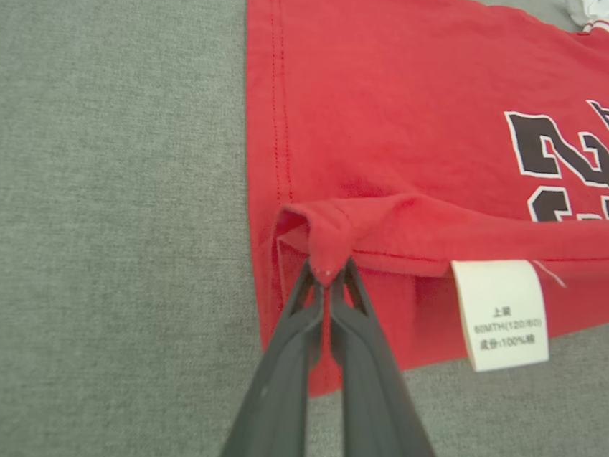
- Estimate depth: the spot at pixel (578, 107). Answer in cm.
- The spot at pixel (578, 107) sits about 20.3 centimeters away.
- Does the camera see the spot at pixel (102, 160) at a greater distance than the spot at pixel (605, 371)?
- No.
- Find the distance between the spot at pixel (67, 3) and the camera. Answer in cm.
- About 15.0 centimeters from the camera.
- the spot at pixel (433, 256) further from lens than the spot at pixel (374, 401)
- Yes.
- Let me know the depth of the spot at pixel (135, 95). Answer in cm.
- It's roughly 14.1 centimeters from the lens.
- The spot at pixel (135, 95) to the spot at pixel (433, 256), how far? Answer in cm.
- Looks like 13.2 centimeters.
